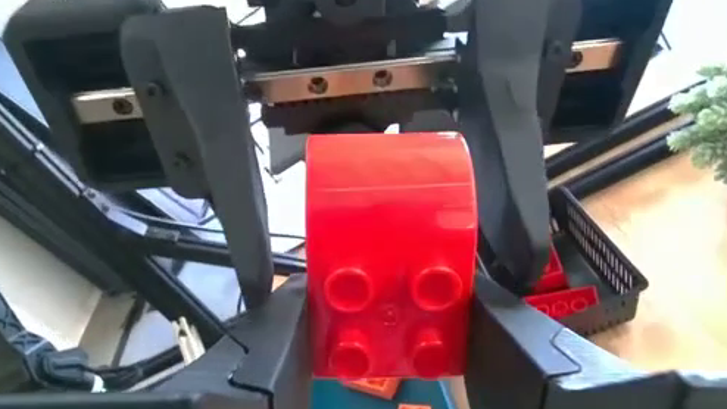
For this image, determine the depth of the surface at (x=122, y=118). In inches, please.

5.6 in.

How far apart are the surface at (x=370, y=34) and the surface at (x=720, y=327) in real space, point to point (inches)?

15.4 in.

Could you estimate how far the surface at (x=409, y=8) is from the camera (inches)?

5.5 in.

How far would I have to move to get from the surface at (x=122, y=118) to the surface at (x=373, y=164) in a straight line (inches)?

3.7 in.

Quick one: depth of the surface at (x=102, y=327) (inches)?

107.1 in.

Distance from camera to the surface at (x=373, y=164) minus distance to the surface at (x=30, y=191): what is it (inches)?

-13.9 in.

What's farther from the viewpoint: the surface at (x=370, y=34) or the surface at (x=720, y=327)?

The surface at (x=720, y=327).

